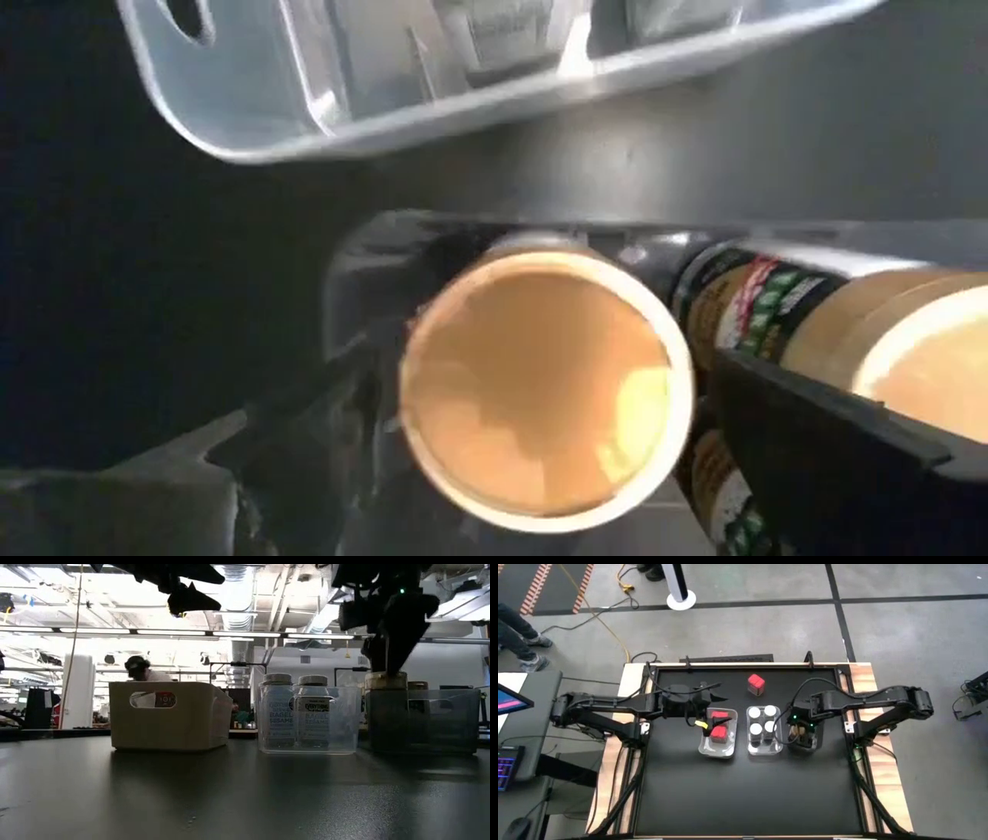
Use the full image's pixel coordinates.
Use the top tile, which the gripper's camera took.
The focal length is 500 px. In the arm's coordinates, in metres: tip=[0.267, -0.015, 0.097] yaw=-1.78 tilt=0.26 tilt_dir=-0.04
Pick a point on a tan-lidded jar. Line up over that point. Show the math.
Tan-lidded jar: at (539, 391)
Spot straight below the gripper: (547, 365)
Error right in the image ≈ -0.002 m
Error up in the image ≈ -0.001 m
Image right, in the arm's axes = (cos(yaw), sin(yaw)) = (cos(-1.78), sin(-1.78)) = (-0.208, -0.978)
Image up, in the arm's axes = (-sin(yaw), cos(yaw)) = (0.978, -0.208)
Move = error right * image right + error up * image up = -0.002 * (-0.208, -0.978) + (-0.001) * (0.978, -0.208) = (-0.001, 0.002) m
New position = tip + move = (0.267, -0.015) + (-0.001, 0.002) = (0.266, -0.013) m
Distance to move = sqrt((-0.001)^2 + 0.002^2) = 0.002 m
Lined up before moving (within 0.02 m)? 0.002 < 0.02, so yes
